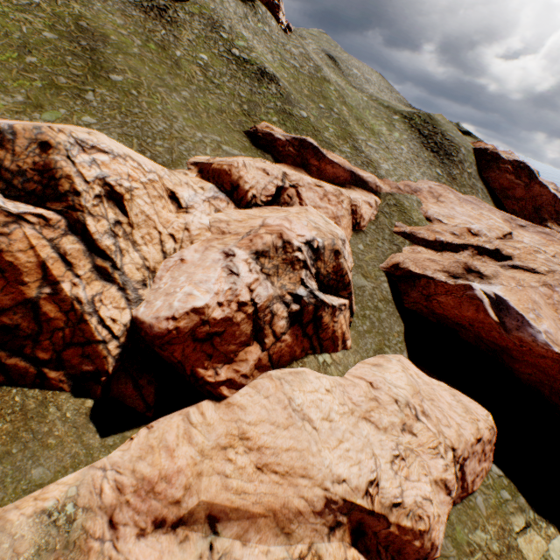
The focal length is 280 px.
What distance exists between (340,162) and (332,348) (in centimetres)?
2463

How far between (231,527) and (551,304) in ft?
109

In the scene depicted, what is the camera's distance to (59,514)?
10.5 meters

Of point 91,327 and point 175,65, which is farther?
point 175,65

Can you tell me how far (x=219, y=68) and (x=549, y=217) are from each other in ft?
214

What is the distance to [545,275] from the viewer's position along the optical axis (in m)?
28.9

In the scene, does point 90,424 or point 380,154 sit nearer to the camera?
point 90,424

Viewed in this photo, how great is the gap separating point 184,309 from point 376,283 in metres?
19.8

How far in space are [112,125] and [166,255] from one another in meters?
14.5

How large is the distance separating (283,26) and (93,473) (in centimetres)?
6900

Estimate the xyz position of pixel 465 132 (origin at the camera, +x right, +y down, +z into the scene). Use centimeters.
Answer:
(4804, -3827, 7269)

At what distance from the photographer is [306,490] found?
13.1 meters

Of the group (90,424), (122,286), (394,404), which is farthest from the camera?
(394,404)

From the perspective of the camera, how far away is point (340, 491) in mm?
13344

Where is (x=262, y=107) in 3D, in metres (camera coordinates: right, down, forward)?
(-2.24, -22.70, 36.78)

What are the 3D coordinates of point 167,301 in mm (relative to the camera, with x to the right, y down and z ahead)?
(-5779, 1102, 14391)

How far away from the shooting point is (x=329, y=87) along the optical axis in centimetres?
4916

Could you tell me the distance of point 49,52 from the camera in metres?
25.0

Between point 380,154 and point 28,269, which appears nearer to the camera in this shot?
point 28,269

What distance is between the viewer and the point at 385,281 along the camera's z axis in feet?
91.9

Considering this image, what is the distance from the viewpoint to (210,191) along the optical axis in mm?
22984

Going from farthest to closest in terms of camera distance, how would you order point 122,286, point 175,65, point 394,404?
point 175,65
point 394,404
point 122,286

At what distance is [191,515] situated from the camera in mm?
11766
